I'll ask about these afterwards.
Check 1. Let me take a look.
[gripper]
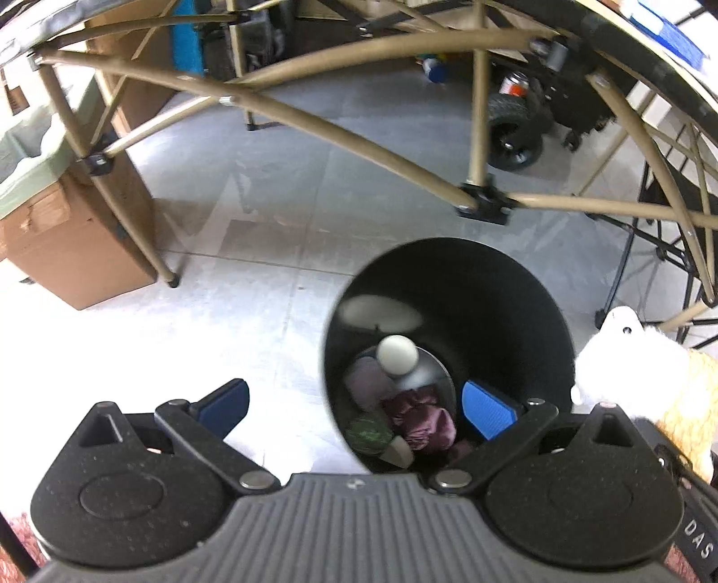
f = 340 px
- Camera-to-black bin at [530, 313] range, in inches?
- roughly 11 in
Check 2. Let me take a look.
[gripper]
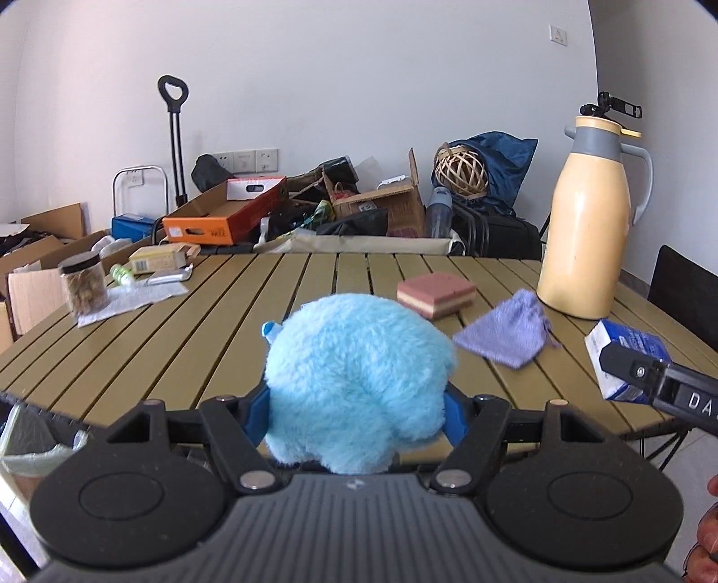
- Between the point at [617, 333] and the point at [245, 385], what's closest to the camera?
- the point at [617, 333]
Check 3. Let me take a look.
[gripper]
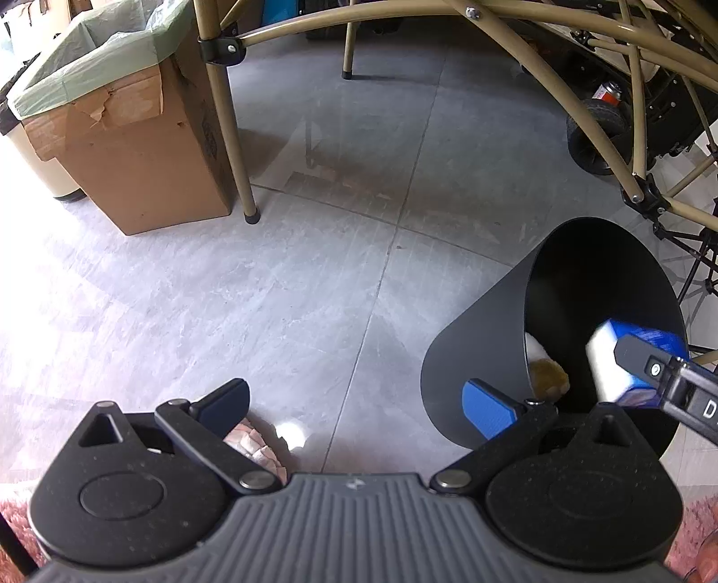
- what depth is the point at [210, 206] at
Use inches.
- roughly 18 in
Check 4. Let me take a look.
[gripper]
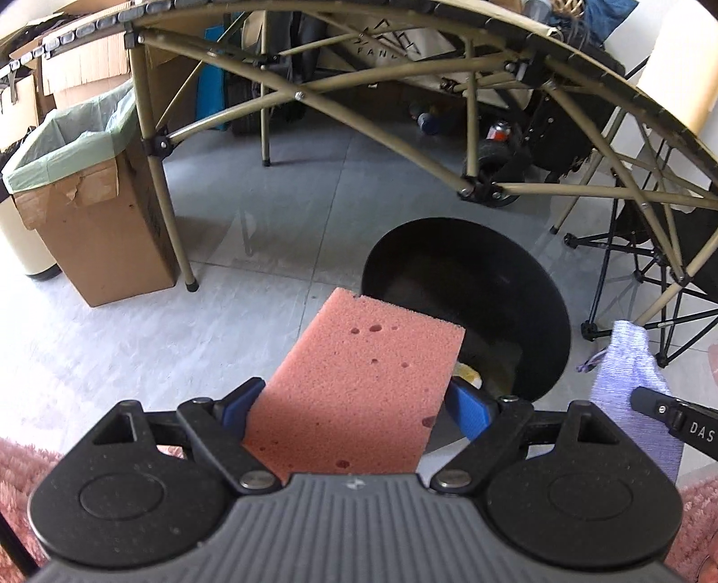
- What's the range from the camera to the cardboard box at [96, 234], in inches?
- roughly 16 in
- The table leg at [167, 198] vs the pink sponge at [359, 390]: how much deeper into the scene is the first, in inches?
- roughly 11 in
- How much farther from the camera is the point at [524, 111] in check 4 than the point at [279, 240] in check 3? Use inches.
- 7 in
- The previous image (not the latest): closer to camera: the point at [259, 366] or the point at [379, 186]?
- the point at [259, 366]
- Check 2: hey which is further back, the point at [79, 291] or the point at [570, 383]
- the point at [79, 291]
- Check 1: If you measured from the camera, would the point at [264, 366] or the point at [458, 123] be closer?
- the point at [264, 366]
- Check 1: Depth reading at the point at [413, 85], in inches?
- roughly 32 in
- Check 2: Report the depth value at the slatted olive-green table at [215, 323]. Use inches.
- roughly 17 in
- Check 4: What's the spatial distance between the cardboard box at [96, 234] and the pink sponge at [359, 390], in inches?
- roughly 20 in
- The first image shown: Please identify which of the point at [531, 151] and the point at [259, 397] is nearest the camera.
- the point at [259, 397]
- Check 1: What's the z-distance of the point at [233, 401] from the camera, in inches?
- roughly 5 in
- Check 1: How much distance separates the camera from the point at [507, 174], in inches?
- roughly 28 in
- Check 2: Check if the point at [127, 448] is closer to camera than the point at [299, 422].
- yes
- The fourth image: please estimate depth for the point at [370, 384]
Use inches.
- roughly 5 in
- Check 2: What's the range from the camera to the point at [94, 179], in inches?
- roughly 43 in
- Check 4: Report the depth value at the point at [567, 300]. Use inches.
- roughly 27 in
